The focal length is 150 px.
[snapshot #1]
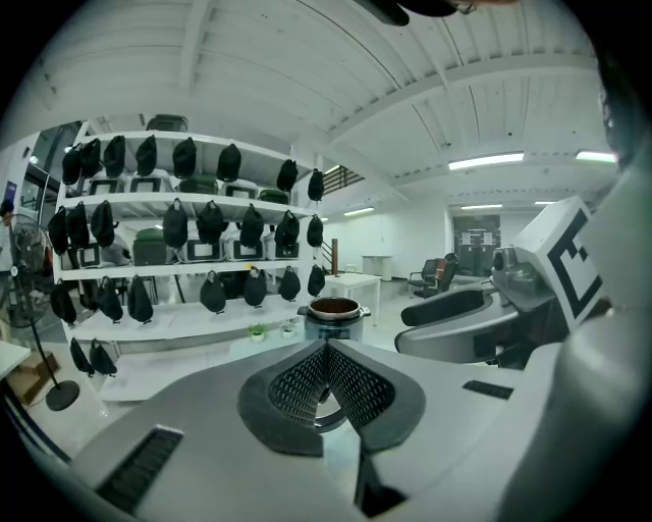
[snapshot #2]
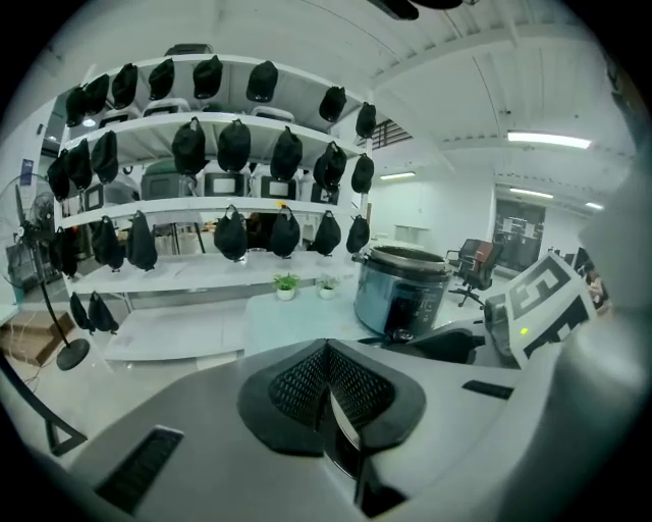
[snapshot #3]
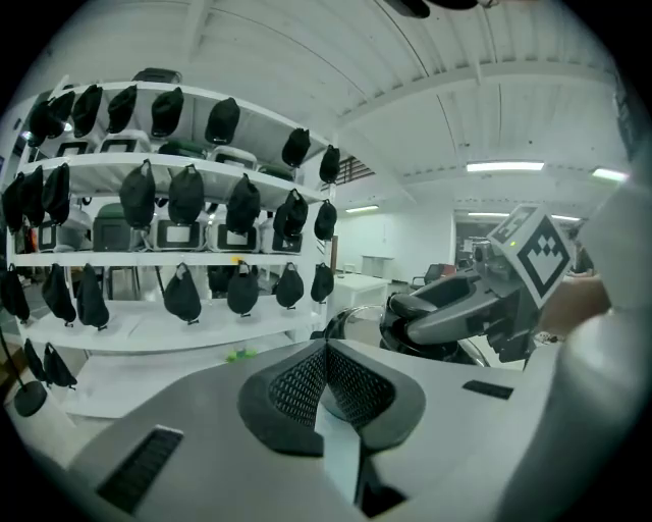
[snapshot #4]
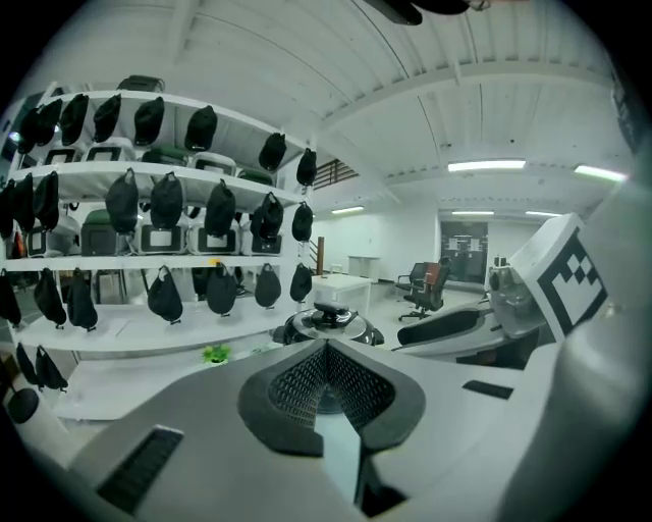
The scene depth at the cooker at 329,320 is forty centimetres.
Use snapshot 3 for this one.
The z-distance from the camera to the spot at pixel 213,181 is sixty-eight centimetres.
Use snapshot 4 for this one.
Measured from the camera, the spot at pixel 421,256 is three hundred sixty-six centimetres away.
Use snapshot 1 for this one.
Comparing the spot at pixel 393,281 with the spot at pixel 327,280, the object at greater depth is the spot at pixel 393,281.
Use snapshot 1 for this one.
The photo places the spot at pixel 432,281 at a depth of three hundred two centimetres.
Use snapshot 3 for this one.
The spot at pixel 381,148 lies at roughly two hundred twenty centimetres from the camera.
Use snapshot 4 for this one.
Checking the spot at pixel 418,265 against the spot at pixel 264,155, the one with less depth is the spot at pixel 264,155.
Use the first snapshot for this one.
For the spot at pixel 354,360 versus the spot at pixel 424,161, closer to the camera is the spot at pixel 354,360.
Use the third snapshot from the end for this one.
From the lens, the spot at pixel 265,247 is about one hundred sixty-three centimetres away.
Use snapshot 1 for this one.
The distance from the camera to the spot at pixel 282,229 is one hundred four centimetres.
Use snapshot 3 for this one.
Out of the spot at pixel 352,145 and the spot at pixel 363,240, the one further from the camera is the spot at pixel 363,240.
